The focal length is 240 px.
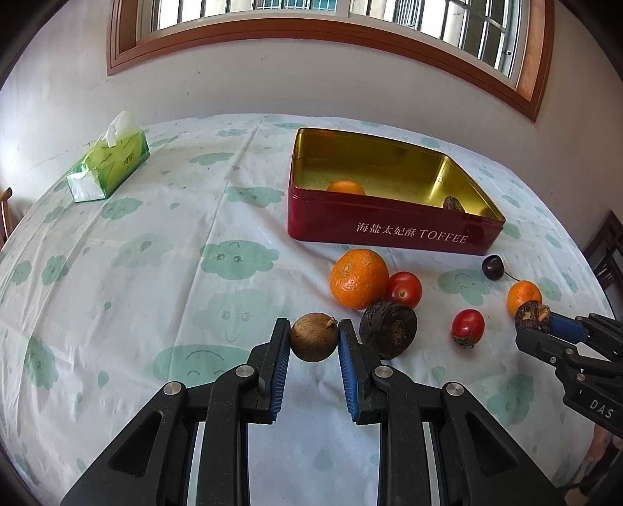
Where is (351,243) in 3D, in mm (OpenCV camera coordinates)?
(34, -18, 215)

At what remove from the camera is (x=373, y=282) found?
5.93 inches

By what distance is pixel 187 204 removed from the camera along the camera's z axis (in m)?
0.236

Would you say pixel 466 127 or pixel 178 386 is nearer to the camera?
pixel 178 386

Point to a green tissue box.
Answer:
(109, 167)

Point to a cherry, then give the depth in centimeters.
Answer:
(493, 267), 19.8 centimeters

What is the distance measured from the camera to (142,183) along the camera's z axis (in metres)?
0.265

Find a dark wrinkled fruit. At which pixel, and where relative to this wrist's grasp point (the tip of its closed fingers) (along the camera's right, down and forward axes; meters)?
(388, 329), offset (0.045, 0.005, 0.004)

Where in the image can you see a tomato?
(404, 289)

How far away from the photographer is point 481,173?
438 mm

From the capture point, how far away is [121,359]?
0.118 metres

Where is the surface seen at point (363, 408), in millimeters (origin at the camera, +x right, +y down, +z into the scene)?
(15, 44, 62)

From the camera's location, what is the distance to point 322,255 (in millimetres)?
205

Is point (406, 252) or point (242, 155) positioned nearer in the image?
point (406, 252)

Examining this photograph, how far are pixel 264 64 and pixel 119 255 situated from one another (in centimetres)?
62.6

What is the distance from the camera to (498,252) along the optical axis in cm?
24.1

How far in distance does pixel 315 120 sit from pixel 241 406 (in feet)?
1.820

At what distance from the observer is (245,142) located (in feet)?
1.195

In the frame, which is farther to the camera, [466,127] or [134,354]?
[466,127]

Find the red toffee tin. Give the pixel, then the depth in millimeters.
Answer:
(393, 232), 205 millimeters

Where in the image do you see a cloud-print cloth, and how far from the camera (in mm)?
(156,273), 172 mm

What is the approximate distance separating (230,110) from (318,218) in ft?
2.045

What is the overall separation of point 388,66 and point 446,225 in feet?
1.974
